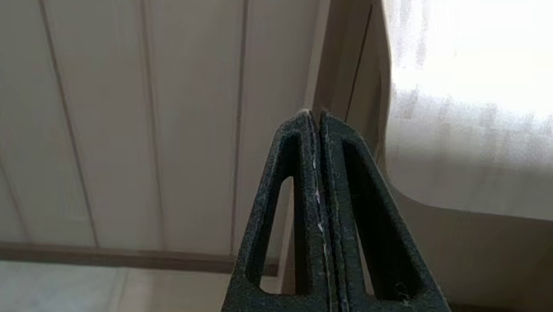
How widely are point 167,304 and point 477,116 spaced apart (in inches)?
32.72

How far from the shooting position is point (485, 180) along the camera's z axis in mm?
279

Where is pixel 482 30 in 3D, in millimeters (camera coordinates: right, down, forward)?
(108, -66, 283)

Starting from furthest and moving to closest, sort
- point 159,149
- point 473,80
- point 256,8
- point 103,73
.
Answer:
1. point 159,149
2. point 103,73
3. point 256,8
4. point 473,80

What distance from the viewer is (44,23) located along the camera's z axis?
62.0 cm

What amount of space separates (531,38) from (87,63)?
21.15 inches

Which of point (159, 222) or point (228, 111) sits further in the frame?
point (159, 222)

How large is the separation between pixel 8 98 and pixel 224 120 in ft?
0.955

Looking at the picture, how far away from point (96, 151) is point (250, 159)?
22.8 cm

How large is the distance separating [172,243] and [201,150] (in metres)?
0.273

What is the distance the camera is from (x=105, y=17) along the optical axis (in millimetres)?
613

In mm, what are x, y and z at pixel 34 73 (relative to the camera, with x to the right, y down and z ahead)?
(-310, -105, 679)

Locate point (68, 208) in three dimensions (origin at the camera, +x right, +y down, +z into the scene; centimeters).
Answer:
(-35.2, 8.9, 90.3)

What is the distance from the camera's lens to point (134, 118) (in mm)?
734

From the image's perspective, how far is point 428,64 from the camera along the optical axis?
266 millimetres

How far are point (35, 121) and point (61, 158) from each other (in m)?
0.080

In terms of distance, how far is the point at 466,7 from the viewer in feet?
0.986

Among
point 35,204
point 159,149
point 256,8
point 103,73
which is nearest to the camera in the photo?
point 256,8

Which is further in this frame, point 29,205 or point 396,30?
point 29,205

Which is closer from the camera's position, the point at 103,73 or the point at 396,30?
the point at 396,30

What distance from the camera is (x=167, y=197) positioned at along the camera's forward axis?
2.861 feet

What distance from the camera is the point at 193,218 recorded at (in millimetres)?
911

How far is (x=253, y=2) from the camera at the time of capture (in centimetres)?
59.1
